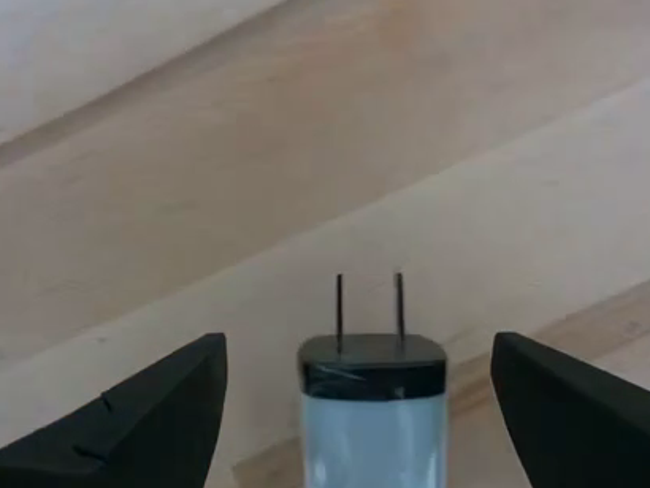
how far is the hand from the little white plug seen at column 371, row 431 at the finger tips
The little white plug seen at column 371, row 431 is located 0.023 m from the end effector's fingertips.
